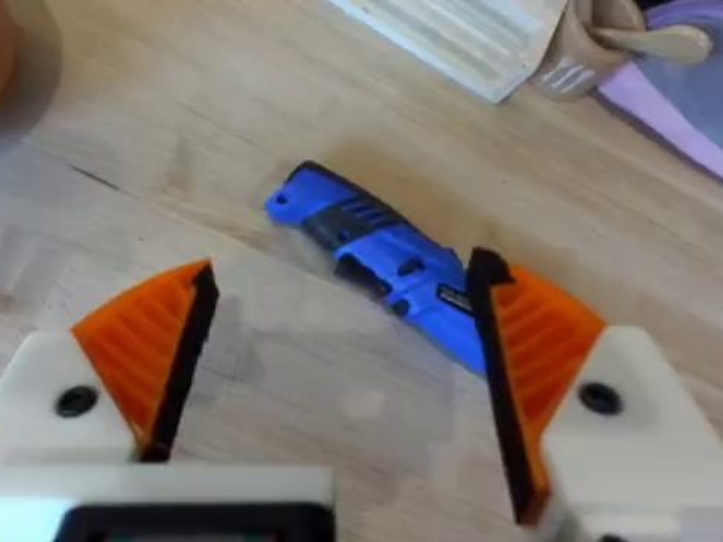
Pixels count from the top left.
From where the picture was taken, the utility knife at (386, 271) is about 34.3 cm away.
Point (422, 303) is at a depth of 34.4 cm.
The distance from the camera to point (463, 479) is 36.6 cm.
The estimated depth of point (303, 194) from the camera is 34.3 cm.
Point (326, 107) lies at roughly 40.9 cm from the camera.
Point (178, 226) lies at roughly 34.9 cm from the camera.
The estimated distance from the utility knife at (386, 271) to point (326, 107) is 14.5 cm.
